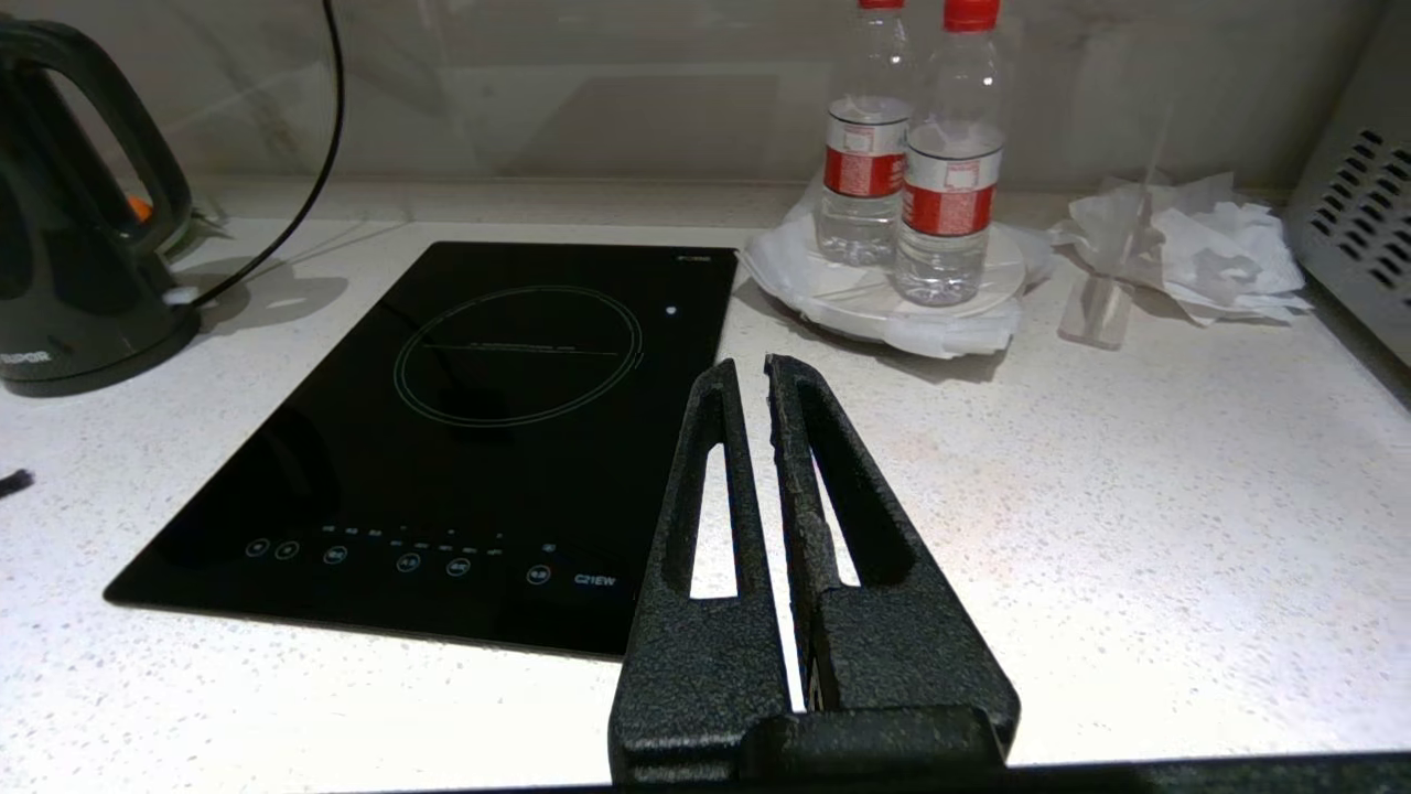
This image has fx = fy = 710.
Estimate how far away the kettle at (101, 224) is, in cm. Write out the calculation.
Physical size ≈ 24.6 cm
Edges: (101, 49), (101, 386)
Size in the image = 386 − 49 = 337 px
Distance = focal length × physical size / size in the image = 710 × 24.6 / 337 = 51.8 cm
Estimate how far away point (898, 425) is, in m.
0.476
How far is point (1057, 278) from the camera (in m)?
0.605
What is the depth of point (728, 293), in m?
0.607
